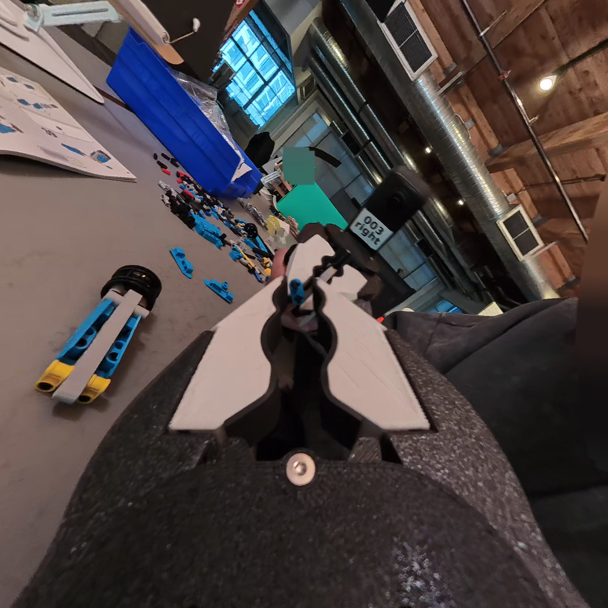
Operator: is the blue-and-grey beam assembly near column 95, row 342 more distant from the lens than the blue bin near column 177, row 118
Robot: no
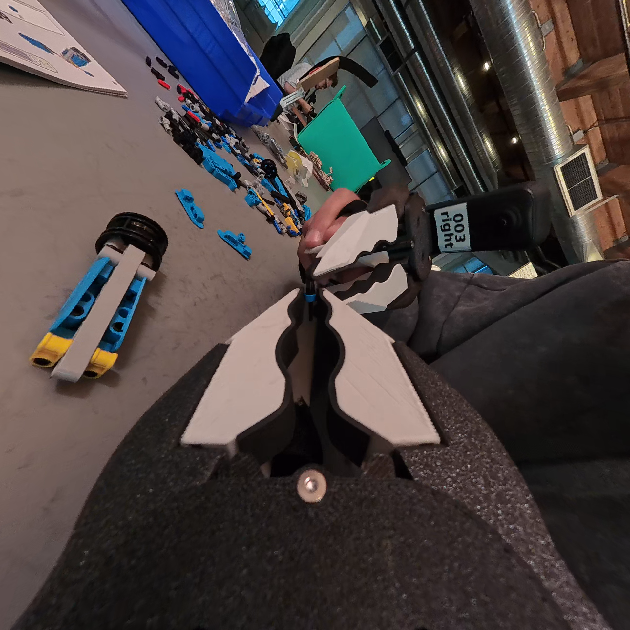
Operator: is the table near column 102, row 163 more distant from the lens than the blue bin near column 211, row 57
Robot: no
